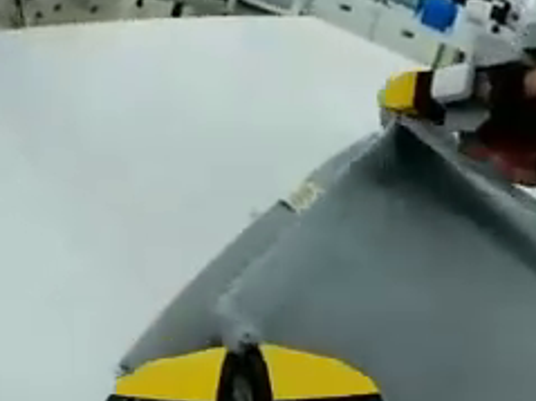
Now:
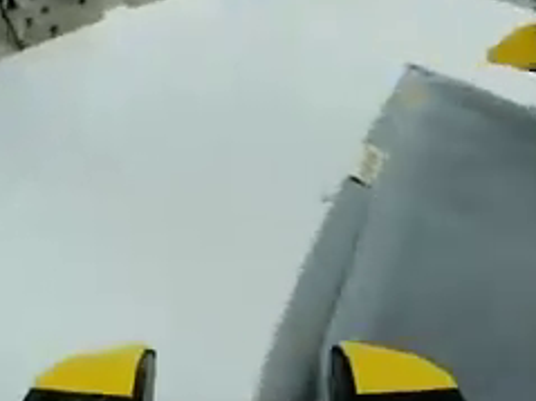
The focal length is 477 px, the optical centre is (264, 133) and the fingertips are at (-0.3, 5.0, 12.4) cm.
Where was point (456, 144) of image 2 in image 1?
[388, 194]
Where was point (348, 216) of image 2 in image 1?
[262, 234]
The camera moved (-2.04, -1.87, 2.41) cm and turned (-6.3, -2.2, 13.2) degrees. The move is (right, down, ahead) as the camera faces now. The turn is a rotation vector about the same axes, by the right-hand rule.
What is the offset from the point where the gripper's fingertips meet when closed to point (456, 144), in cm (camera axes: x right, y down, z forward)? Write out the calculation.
Same point in image 1: (388, 194)
Lens distortion: too large to triangulate
Estimated depth ≈ 29.8 cm
Right of the camera ≈ 12.8 cm
Down from the camera ≈ 0.7 cm
Offset = (right, down, depth) − fingertips = (12.8, 0.7, 29.8) − (-0.3, 5.0, 12.4) = (13.1, -4.3, 17.4) cm
Between the fingers? no
